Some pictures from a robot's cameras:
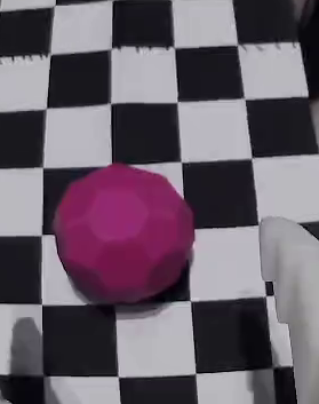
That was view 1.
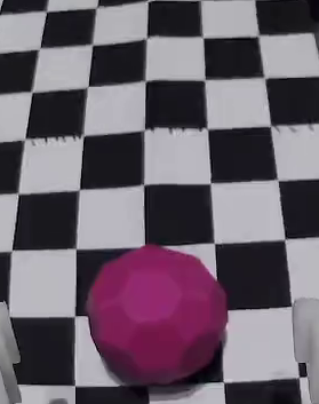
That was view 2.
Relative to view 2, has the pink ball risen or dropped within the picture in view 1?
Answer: risen
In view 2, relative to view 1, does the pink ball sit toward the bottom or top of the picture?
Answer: bottom
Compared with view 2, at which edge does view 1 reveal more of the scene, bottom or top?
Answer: bottom
